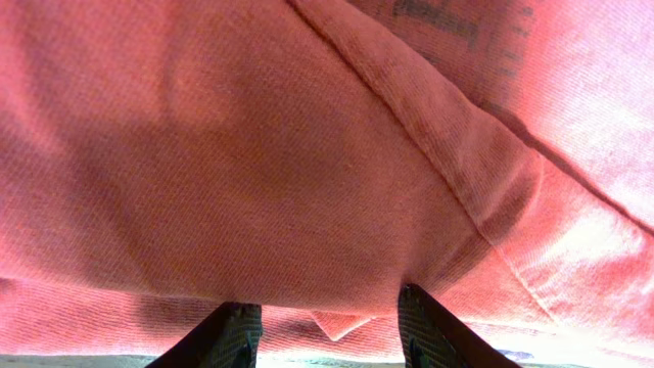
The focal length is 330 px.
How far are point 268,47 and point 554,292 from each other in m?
0.118

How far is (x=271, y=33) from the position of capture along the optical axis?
72mm

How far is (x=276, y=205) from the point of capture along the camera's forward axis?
0.083m

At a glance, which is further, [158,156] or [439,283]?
[439,283]

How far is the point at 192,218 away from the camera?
0.080 metres

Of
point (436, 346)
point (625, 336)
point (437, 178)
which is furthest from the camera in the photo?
point (625, 336)

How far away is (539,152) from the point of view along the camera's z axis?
0.316 feet

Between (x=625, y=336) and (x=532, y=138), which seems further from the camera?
(x=625, y=336)

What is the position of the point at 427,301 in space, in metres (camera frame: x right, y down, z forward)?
(0.024, 0.028, 0.080)

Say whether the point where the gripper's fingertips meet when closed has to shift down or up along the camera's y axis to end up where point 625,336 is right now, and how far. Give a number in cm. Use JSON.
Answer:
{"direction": "down", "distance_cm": 2.2}

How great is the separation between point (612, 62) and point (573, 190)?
0.122ft

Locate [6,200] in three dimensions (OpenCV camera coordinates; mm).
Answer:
(-70, 4, 71)

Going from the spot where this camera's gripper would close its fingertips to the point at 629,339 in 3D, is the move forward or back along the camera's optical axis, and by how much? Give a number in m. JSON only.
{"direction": "forward", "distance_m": 0.026}

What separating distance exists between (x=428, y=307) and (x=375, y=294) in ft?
0.074

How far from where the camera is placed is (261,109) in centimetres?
7.6

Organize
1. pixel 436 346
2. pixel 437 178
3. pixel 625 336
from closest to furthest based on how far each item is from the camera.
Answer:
pixel 436 346 < pixel 437 178 < pixel 625 336

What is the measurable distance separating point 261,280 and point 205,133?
40 millimetres

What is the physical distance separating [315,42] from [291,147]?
0.025 m

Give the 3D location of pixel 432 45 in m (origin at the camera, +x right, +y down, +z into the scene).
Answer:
(0.026, -0.036, 0.085)

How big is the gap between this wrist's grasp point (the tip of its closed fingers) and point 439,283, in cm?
3.5

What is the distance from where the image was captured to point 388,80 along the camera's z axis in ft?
0.258

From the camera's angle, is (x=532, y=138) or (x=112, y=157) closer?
(x=112, y=157)

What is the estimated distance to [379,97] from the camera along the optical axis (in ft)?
0.266

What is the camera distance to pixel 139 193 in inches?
3.01

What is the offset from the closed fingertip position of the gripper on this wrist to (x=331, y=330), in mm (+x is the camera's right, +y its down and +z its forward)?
(1, 10, 4)

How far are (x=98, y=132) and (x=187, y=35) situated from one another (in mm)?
29

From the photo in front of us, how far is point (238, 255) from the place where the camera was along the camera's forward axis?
8.4cm
